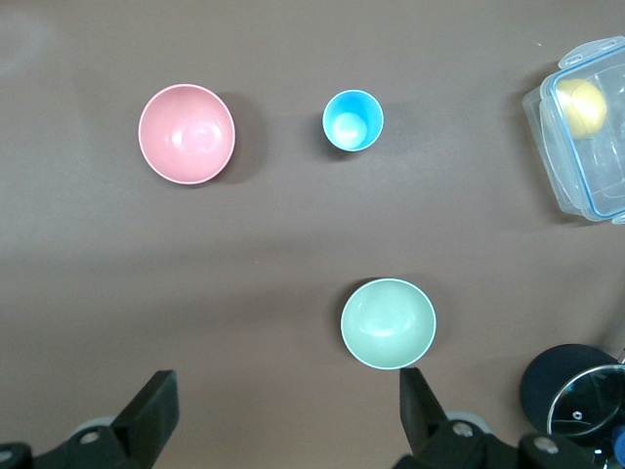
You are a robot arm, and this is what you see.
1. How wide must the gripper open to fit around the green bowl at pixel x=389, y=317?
around 0.137 metres
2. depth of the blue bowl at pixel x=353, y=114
around 0.548 metres
